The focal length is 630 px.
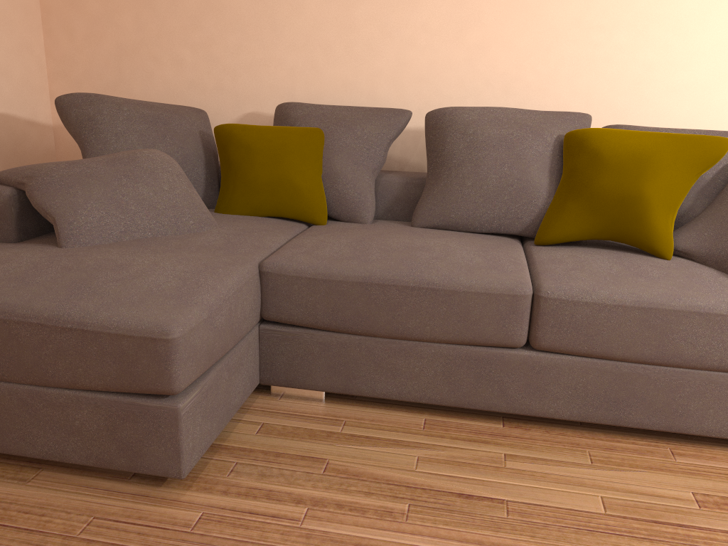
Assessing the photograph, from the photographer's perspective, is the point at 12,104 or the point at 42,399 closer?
the point at 42,399

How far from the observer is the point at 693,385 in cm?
215

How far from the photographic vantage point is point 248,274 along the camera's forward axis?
225 cm

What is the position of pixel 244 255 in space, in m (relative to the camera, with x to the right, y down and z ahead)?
(-0.45, -0.07, 2.38)

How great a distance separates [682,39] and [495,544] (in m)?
2.68

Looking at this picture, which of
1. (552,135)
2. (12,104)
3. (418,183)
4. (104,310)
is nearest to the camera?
(104,310)

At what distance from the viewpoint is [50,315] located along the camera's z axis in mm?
1794

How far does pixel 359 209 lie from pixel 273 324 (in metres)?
0.85

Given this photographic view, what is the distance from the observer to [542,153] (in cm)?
280

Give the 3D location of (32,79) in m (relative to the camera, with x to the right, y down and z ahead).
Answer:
(-1.95, -1.13, 3.70)

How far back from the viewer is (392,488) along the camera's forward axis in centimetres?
194

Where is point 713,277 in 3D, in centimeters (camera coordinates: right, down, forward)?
(124, 2, 224)

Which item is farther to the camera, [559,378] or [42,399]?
[559,378]

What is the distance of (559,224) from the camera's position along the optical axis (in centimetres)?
264

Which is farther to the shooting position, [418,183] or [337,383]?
[418,183]

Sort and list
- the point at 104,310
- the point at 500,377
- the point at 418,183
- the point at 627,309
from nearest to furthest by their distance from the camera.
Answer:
1. the point at 104,310
2. the point at 627,309
3. the point at 500,377
4. the point at 418,183

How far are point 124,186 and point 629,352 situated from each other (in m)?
1.97

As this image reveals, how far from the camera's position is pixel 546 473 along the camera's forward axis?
2.04 meters

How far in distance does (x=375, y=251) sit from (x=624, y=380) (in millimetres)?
1003

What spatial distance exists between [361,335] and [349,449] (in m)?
0.42

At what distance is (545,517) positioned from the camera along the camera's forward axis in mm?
1828

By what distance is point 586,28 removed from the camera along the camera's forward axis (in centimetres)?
321

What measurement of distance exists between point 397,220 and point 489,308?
110cm
